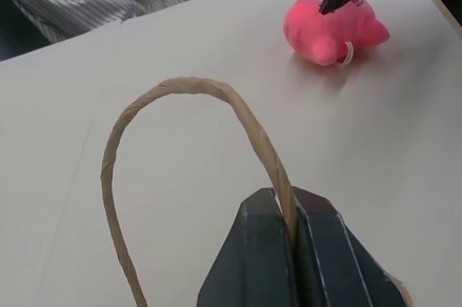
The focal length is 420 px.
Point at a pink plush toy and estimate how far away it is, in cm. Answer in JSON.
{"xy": [325, 39], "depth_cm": 38.7}
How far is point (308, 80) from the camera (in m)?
0.43
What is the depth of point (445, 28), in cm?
42.3
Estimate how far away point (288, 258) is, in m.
0.07
